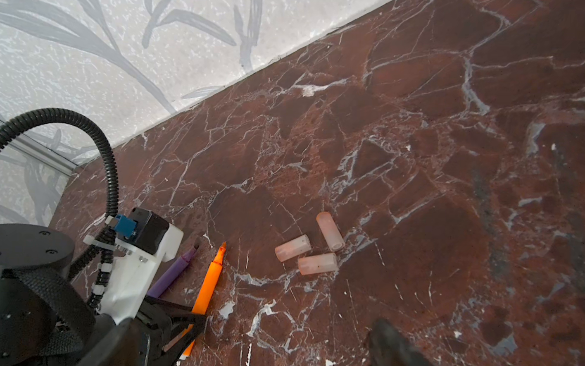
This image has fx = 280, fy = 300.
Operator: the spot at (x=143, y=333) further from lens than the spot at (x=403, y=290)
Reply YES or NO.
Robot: NO
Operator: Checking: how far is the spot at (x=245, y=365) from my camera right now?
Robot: 27 cm
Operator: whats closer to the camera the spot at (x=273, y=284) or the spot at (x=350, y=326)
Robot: the spot at (x=350, y=326)
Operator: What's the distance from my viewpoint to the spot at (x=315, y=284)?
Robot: 28 cm
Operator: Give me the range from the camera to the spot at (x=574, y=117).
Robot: 26 cm
